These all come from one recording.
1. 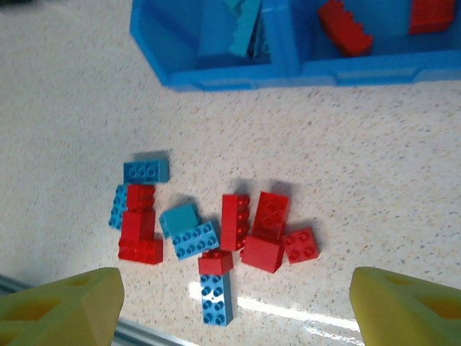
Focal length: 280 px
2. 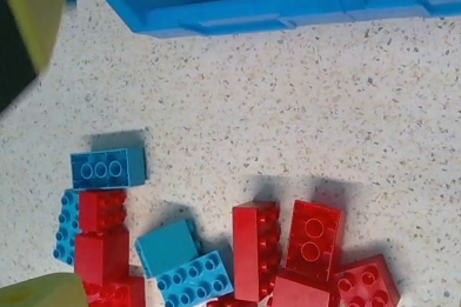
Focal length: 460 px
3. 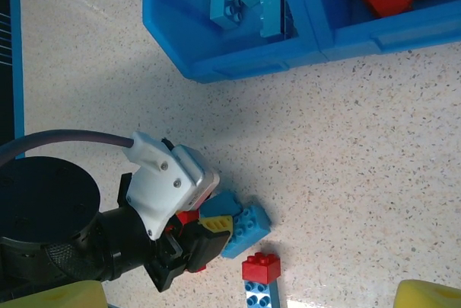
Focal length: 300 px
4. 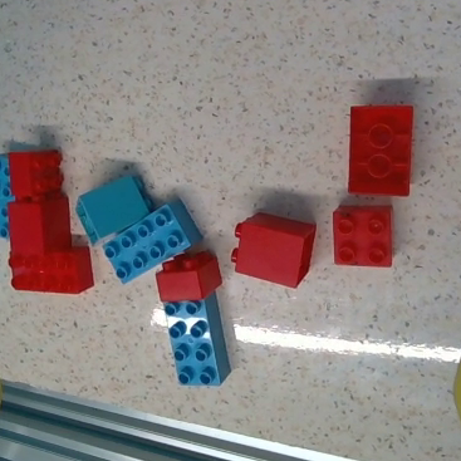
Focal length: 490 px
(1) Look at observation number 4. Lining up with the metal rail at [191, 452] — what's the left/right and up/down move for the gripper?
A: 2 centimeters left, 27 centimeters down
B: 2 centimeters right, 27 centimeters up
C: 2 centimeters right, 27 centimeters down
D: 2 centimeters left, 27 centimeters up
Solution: A
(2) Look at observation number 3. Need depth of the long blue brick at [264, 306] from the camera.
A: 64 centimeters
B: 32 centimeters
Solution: B
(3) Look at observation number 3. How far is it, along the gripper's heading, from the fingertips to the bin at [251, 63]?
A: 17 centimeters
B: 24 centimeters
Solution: B
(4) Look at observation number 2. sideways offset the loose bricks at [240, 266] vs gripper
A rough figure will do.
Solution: 2 centimeters left
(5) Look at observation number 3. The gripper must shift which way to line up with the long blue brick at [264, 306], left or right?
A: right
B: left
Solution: A
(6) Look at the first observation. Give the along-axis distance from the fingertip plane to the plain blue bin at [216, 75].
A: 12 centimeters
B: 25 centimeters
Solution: B
